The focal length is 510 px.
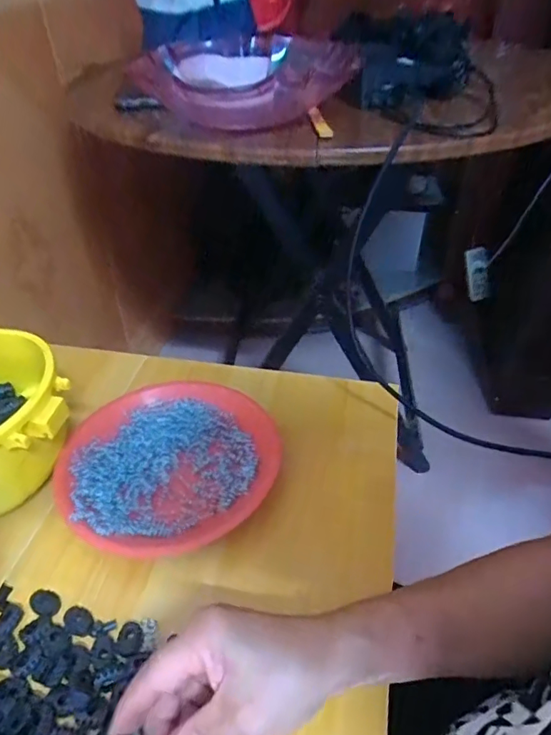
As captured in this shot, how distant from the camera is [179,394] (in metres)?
0.533

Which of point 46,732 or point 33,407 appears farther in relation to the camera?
point 33,407

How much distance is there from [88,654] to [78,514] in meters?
0.105

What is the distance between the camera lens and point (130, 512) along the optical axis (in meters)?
0.433

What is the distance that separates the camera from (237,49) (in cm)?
71.7

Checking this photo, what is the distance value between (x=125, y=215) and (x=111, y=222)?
41 millimetres

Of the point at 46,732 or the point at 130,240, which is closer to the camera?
the point at 46,732

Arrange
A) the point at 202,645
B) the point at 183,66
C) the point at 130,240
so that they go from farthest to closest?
the point at 130,240
the point at 183,66
the point at 202,645

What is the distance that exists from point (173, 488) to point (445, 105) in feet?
2.090

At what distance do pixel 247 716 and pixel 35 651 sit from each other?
187 mm

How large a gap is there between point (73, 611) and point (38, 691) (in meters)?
0.052

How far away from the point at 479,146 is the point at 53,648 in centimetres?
58.3

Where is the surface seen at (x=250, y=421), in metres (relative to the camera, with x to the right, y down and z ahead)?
(-0.024, 0.053, 0.504)

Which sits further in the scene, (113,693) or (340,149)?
(340,149)

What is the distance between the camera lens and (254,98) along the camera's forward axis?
54.6 centimetres

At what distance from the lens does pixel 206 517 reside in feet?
1.427

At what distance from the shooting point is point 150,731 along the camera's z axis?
28.0 cm

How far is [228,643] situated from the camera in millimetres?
264

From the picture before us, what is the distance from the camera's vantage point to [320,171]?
570mm

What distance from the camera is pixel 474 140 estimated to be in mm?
521

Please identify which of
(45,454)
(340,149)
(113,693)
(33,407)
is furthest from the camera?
(340,149)

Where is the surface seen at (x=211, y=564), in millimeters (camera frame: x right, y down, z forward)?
(-51, 158, 411)

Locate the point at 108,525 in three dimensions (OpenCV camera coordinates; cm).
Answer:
(-13.5, 12.8, 41.6)
